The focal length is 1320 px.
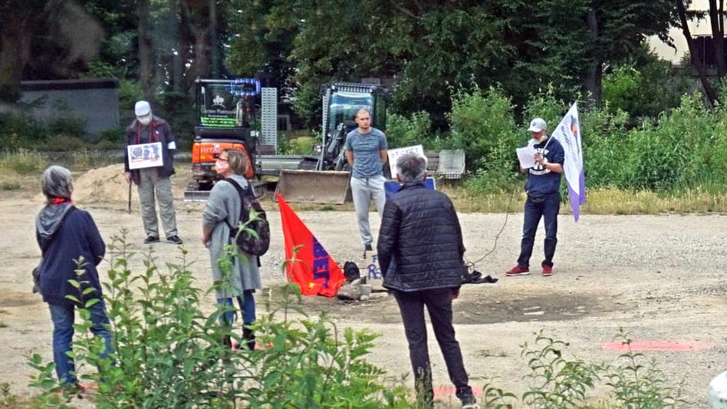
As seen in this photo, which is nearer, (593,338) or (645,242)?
(593,338)

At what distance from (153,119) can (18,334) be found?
519 cm

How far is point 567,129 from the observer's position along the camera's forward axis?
14.4m

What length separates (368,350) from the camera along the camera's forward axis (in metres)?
6.78

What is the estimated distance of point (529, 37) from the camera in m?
36.8

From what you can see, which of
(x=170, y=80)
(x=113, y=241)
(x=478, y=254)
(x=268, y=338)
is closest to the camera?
(x=268, y=338)

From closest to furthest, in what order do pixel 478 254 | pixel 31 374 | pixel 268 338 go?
pixel 268 338 < pixel 31 374 < pixel 478 254

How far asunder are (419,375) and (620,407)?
1.30 m

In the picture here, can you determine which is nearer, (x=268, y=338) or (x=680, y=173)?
(x=268, y=338)

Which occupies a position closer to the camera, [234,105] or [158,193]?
[158,193]

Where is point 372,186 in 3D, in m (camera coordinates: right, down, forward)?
(0.10, -0.20, 14.83)

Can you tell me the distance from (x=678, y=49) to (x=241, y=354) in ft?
149

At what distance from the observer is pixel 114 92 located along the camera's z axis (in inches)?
1924

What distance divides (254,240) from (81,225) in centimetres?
119

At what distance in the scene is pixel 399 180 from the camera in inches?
337

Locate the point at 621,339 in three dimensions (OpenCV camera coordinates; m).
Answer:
(2.09, 1.09, 10.69)

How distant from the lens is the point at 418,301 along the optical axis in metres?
8.20

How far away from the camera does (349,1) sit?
36364 millimetres

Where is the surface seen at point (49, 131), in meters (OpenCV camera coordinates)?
(-10.43, -2.42, 44.12)

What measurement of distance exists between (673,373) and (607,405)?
2.03 m

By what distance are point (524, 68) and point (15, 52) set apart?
1900cm

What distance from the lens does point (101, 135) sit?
45.4 m

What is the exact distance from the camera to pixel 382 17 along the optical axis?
3773cm
